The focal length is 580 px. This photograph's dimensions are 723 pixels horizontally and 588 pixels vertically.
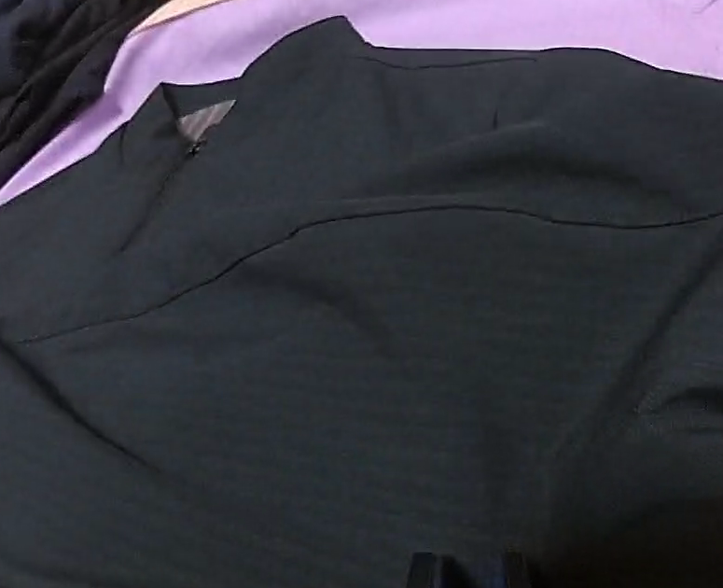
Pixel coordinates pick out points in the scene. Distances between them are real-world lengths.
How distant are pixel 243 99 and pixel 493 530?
28.3 centimetres

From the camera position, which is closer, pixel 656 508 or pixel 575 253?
pixel 656 508

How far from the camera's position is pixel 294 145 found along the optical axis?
0.257 m

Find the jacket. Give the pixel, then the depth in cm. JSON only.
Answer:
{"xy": [327, 346], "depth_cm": 14.4}

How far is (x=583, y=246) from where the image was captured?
127mm

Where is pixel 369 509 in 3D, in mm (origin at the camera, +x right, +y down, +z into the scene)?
(1, 45, 116)

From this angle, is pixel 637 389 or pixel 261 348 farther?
pixel 261 348

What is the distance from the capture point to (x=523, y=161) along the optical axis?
0.151 meters

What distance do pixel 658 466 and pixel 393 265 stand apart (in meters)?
0.080

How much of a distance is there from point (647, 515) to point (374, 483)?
58 millimetres

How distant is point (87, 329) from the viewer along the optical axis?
0.205 metres

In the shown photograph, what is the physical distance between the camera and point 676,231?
0.389ft

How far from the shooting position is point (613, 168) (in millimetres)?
136

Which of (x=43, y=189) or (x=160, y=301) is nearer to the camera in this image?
(x=160, y=301)

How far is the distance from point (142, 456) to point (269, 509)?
1.87 inches

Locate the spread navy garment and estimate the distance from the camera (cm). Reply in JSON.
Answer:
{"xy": [383, 309], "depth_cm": 14.1}

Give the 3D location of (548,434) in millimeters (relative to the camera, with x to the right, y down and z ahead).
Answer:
(37, 28, 109)

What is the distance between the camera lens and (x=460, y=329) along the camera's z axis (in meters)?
0.129

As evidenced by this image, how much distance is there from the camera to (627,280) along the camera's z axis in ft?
0.388
